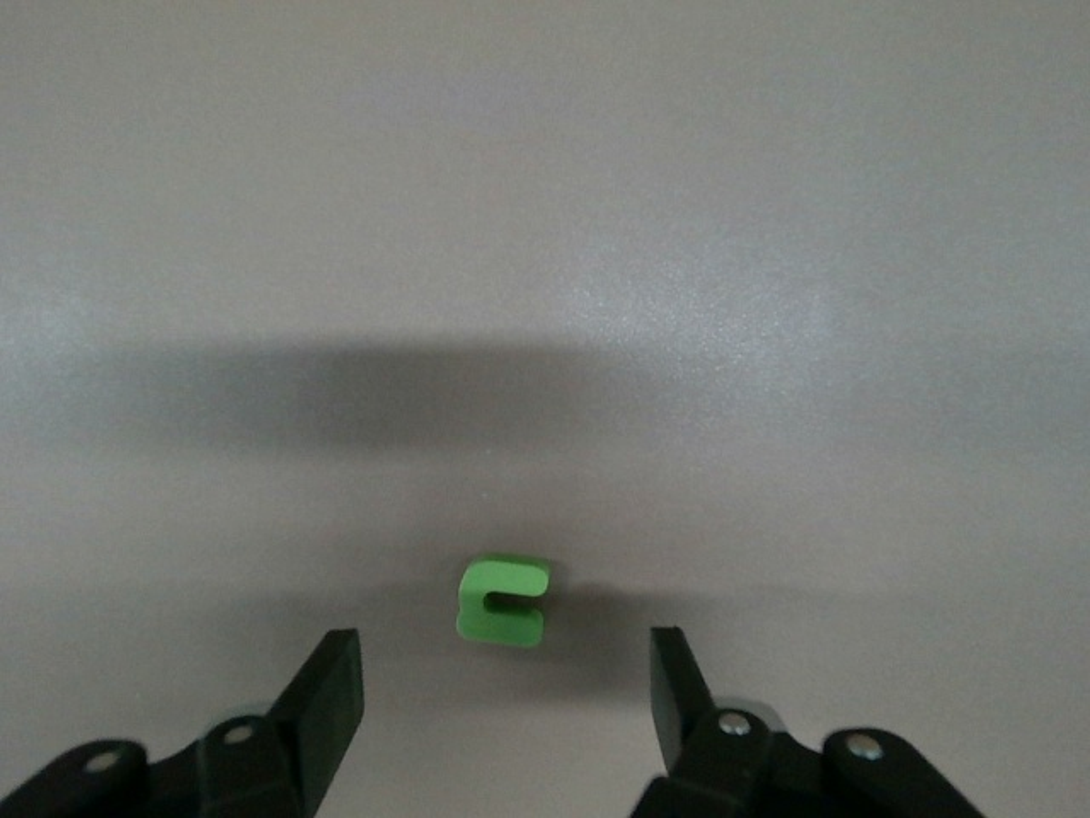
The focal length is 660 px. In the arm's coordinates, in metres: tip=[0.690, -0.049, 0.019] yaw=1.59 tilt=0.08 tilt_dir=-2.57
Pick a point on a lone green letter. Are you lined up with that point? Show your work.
Lone green letter: at (477, 604)
Spot straight below the gripper: (509, 632)
Gap right in the picture ≈ -0.009 m
Gap up in the picture ≈ 0.008 m
Picture right, in the arm's axes = (cos(yaw), sin(yaw)) = (cos(1.59), sin(1.59)) = (-0.019, 1.000)
Picture up, in the arm's axes = (-sin(yaw), cos(yaw)) = (-1.000, -0.019)
Move = gap right × picture right + gap up × picture up = -0.009 × (-0.019, 1.000) + 0.008 × (-1.000, -0.019) = (-0.008, -0.009) m
Target = tip + move = (0.690, -0.049) + (-0.008, -0.009) = (0.682, -0.058) m
Distance to move = √((-0.008)² + (-0.009)²) = 0.012 m
Lined up (within 0.02 m)? 0.012 < 0.02, so yes
